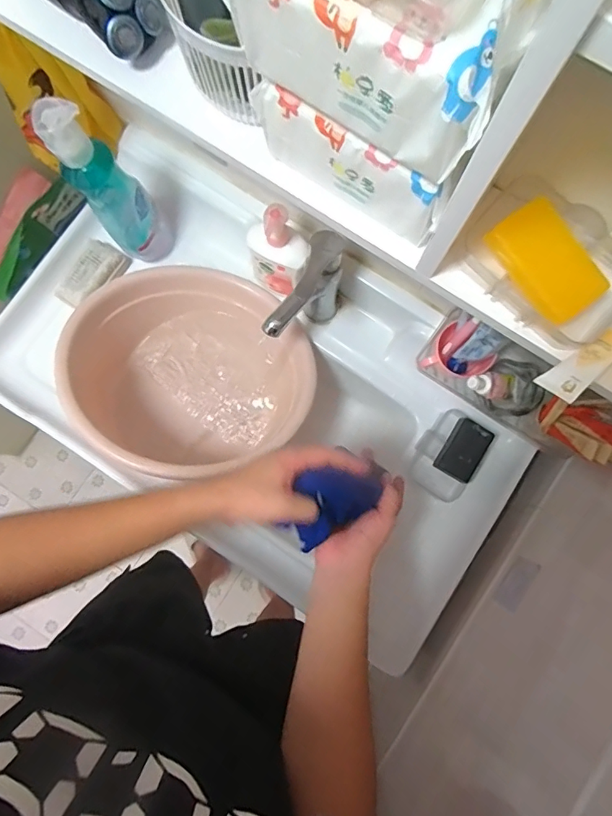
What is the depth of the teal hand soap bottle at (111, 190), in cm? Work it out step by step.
Edge pixels: (36, 100), (163, 259)
Actual span: about 28.2 cm
Span in the image = sqrt((163 - 36)^2 + (259 - 100)^2) = 203 px
Focal length: about 460 px
Depth = focal length * actual span / span in the image = 460 * 28.2 / 203 = 63.9 cm
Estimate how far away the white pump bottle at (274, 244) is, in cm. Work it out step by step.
Edge pixels: (278, 203), (278, 296)
Actual span: about 13.5 cm
Span in the image = 296 - 203 = 93 px
Depth = focal length * actual span / span in the image = 460 * 13.5 / 93 = 66.8 cm
